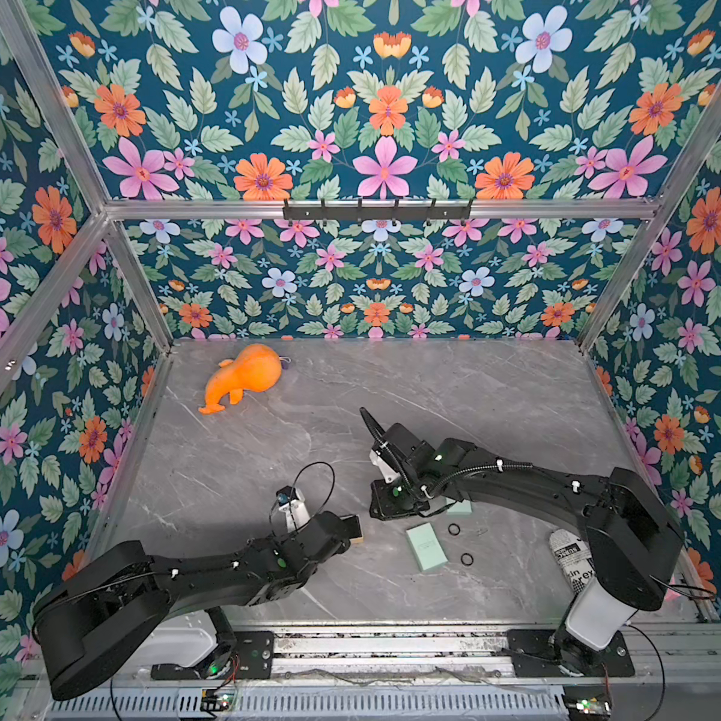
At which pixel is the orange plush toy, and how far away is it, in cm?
(258, 368), 108.3 cm
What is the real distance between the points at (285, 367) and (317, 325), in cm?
17.7
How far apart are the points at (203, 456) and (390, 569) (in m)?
0.49
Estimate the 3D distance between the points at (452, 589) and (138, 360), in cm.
92.5
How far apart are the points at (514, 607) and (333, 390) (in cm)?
61.5
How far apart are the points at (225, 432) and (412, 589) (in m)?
0.54
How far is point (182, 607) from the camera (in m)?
0.49
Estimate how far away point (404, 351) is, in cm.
121.8
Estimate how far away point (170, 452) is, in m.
1.01
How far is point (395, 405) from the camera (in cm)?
109.8
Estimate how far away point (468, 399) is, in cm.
110.2
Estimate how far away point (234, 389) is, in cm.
108.7
